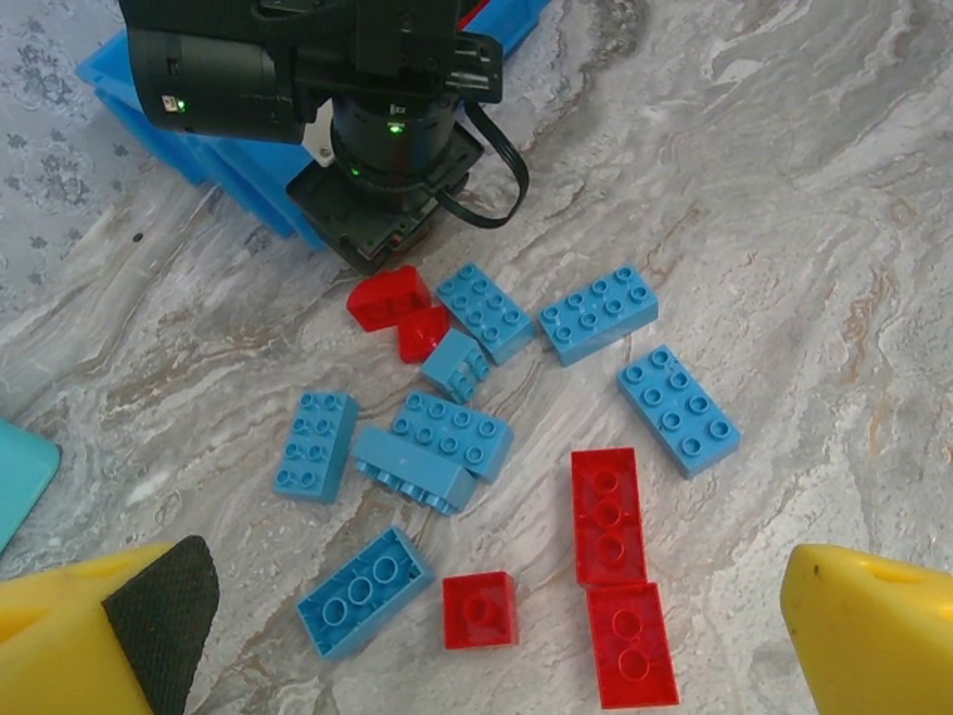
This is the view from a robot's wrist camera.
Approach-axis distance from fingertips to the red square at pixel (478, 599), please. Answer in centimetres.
About 13.1 centimetres, forward only.
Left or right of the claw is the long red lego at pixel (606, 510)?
That's right.
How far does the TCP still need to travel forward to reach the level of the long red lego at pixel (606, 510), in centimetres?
Roughly 15.5 centimetres.
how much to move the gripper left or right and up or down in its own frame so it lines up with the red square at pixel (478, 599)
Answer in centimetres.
Aligning the claw with the red square at pixel (478, 599) in the gripper's frame takes 0.5 centimetres to the left and 15.1 centimetres down.
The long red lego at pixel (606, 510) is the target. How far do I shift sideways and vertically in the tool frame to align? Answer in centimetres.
It's 5.6 centimetres to the right and 11.6 centimetres down in the gripper's frame.
